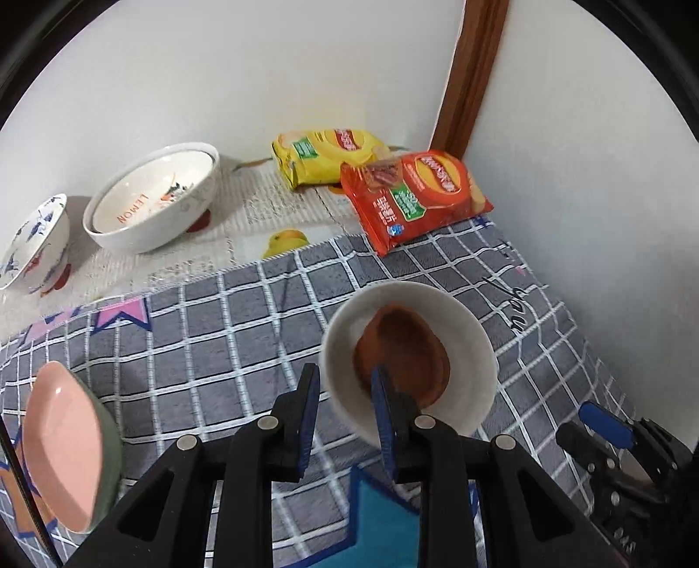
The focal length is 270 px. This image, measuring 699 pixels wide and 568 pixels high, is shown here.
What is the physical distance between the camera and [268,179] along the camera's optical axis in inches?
13.84

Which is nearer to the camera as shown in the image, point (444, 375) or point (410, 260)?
point (444, 375)

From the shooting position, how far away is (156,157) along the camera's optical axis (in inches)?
11.17

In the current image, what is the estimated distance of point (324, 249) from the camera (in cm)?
27.1

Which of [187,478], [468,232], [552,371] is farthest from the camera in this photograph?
[468,232]

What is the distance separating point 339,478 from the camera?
16.7 centimetres

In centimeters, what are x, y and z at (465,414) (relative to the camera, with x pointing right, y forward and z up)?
(8.3, 16.1, -7.6)

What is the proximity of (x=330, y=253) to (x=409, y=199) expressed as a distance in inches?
4.15

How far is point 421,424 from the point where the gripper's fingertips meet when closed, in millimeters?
60

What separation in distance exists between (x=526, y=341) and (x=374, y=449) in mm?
190

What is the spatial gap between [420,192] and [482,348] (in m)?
0.189

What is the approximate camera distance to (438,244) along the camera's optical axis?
0.309 meters

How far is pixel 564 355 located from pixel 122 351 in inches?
18.72

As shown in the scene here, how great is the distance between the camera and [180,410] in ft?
0.586

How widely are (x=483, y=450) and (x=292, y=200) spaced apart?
33.5 cm

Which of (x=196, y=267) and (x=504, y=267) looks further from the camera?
(x=504, y=267)

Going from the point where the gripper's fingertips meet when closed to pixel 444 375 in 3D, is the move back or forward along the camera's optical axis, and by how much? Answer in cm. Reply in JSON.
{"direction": "forward", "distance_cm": 5.2}

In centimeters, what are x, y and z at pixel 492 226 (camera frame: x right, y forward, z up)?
(21.6, 33.9, 11.3)

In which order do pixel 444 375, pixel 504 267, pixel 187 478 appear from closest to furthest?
1. pixel 187 478
2. pixel 444 375
3. pixel 504 267

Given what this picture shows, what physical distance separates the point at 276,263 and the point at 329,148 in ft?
0.626

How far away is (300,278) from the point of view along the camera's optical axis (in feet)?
0.838

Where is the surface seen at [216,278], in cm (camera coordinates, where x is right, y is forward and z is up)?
(-12.7, 24.5, 2.5)

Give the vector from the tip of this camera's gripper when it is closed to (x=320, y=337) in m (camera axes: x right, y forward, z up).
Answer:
(-0.021, 0.099, 0.007)

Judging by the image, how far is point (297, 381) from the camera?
0.206m

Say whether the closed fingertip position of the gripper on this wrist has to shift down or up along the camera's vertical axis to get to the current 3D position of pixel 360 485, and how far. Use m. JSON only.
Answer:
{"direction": "down", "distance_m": 0.099}

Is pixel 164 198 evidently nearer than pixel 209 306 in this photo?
No

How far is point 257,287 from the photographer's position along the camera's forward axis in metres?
0.245
